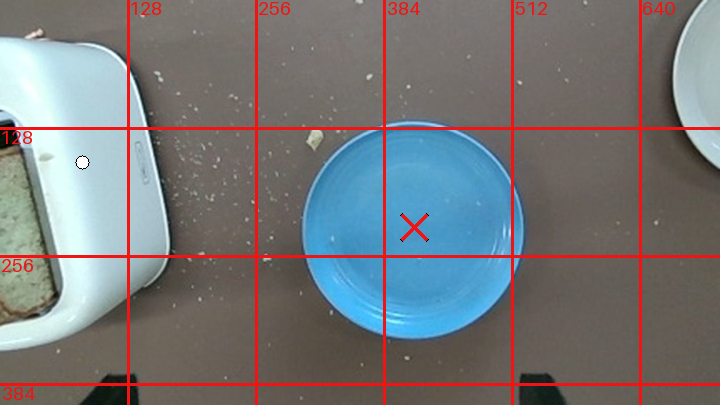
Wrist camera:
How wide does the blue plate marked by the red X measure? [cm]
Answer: 19.8 cm
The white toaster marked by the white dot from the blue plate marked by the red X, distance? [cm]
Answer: 28.7 cm
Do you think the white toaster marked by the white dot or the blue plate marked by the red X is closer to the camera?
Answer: the white toaster
